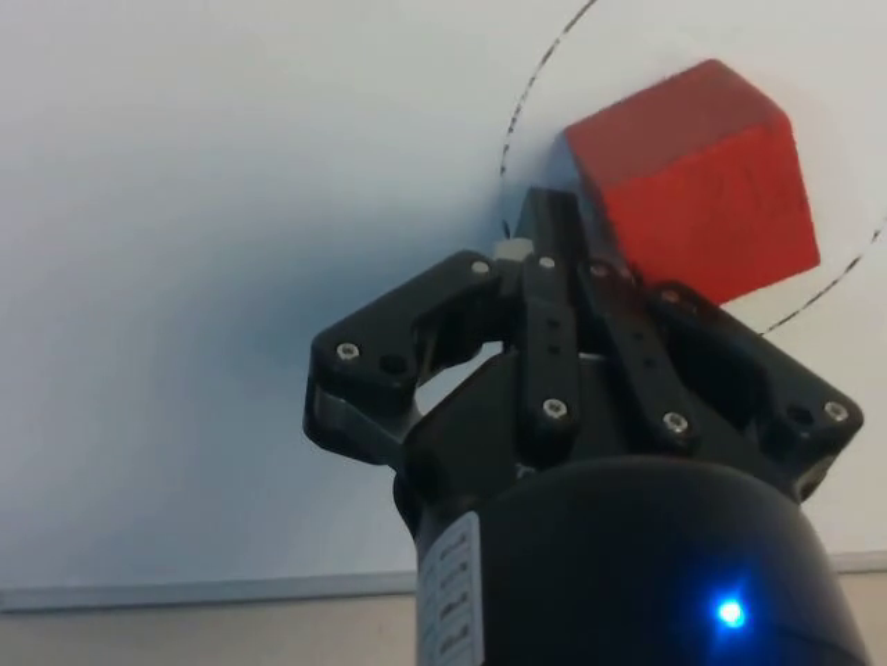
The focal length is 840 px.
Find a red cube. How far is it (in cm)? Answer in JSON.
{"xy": [690, 165], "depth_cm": 20.0}
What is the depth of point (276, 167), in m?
0.262
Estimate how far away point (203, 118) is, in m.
0.252
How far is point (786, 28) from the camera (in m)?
0.239
